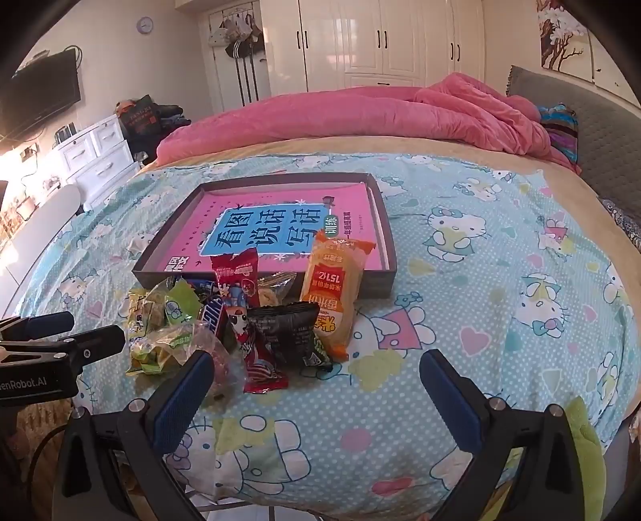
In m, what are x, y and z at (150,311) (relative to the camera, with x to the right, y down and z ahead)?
(-0.164, 0.030, 0.199)

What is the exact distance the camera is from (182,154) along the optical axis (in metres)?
0.618

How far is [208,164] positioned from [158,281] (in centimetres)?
42.6

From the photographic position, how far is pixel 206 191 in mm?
398

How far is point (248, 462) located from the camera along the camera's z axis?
14.8 centimetres

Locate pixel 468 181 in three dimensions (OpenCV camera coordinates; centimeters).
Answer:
(30.5, -20.2, 40.4)

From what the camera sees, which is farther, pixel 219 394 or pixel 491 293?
pixel 491 293

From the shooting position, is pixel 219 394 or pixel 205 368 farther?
pixel 219 394

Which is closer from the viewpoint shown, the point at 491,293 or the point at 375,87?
the point at 491,293

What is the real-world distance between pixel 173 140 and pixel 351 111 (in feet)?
1.929

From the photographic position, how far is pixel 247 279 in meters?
0.172

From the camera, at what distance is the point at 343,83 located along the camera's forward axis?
194.2cm

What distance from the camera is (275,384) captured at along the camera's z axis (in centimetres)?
18.7

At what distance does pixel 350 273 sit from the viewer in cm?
19.5

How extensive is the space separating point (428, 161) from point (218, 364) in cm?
55.1

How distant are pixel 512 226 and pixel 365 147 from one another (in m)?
0.389

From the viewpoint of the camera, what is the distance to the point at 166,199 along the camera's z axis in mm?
430

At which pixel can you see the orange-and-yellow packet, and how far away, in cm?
(335, 291), 19.3 cm
